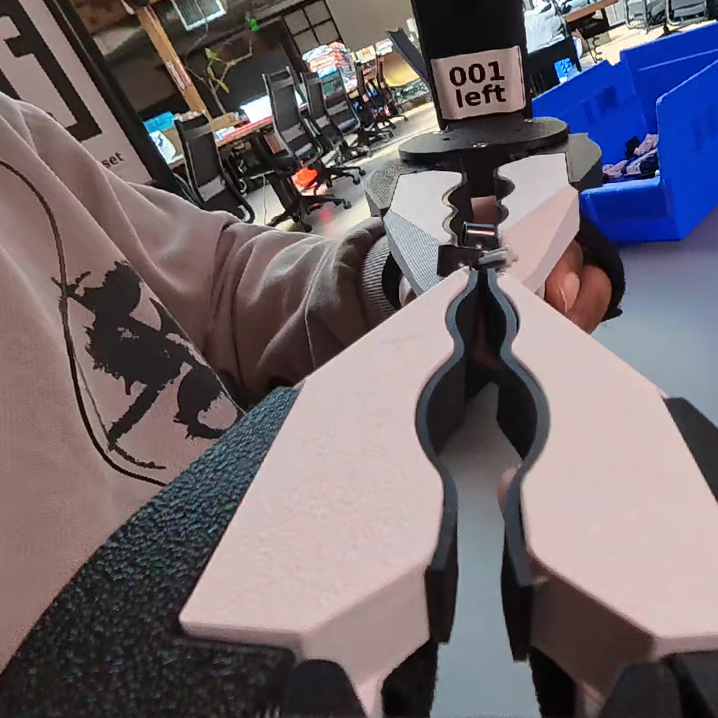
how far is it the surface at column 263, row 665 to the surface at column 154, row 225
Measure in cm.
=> 40.9cm
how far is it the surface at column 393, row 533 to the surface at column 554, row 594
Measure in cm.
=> 2.0cm
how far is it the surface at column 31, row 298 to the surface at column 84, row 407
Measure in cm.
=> 5.4cm
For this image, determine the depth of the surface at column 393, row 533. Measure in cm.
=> 7.5cm
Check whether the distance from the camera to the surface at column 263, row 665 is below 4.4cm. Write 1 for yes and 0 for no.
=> 0
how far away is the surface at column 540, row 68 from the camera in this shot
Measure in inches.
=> 100.6in
